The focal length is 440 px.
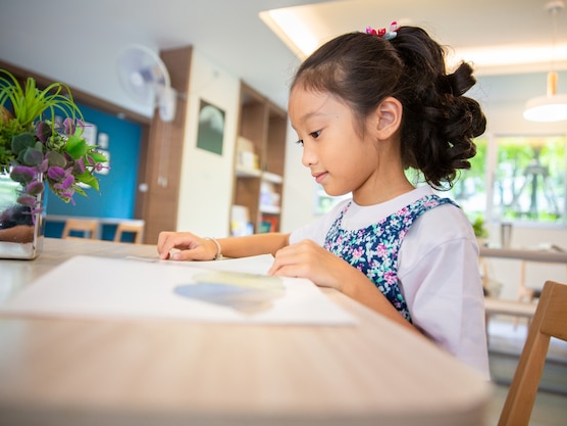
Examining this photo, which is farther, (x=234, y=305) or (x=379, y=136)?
(x=379, y=136)

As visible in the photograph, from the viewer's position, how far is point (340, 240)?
0.96 meters

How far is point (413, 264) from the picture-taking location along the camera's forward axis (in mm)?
728

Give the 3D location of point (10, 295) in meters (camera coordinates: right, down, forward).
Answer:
(-0.19, 0.06, 0.31)

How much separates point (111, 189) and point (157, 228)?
364cm

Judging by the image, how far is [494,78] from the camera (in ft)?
15.6

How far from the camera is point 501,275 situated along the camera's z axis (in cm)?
565

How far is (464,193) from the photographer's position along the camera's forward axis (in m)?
5.90

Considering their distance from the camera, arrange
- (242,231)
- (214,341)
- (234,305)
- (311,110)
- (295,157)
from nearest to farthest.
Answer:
(214,341)
(234,305)
(311,110)
(242,231)
(295,157)

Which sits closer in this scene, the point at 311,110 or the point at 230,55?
the point at 311,110

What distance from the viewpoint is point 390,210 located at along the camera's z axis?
0.88 metres

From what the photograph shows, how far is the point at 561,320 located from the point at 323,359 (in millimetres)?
536

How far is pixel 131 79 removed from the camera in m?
3.64

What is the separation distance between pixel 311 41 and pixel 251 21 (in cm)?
99

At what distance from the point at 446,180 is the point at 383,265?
0.36m

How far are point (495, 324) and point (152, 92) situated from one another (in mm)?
4497

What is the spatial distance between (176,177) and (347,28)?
6.86 feet

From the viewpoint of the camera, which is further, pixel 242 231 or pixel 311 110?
pixel 242 231

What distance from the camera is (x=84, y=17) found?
384cm

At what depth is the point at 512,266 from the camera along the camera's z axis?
18.4ft

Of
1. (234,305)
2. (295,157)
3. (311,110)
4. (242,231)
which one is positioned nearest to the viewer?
(234,305)

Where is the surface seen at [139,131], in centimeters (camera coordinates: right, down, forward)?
(-257, -146, 795)

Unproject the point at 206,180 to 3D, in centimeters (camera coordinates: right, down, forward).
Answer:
(-79, -33, 457)
